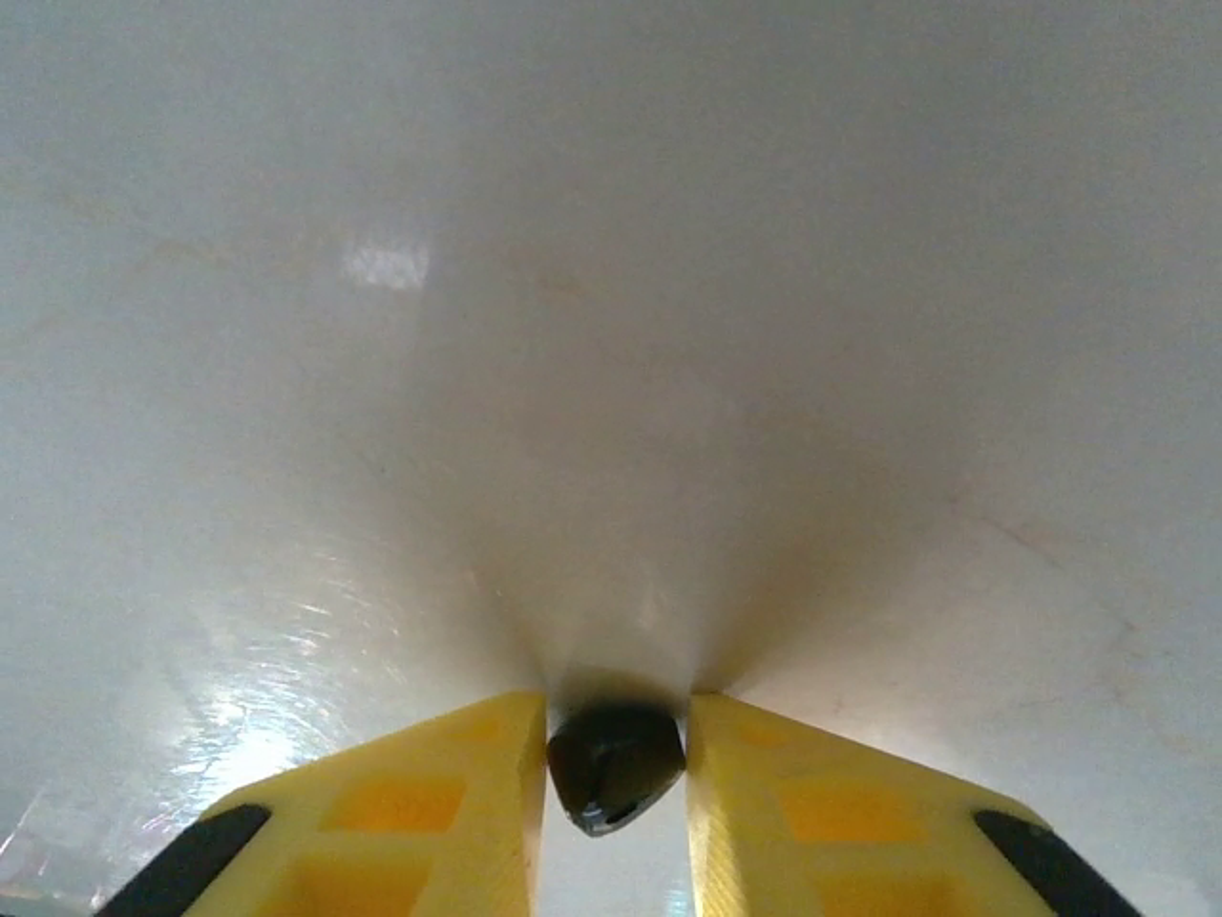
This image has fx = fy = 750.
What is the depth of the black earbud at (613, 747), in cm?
9.2
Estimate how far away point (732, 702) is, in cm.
8.5
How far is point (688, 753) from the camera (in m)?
0.091
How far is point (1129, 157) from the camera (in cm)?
4.1
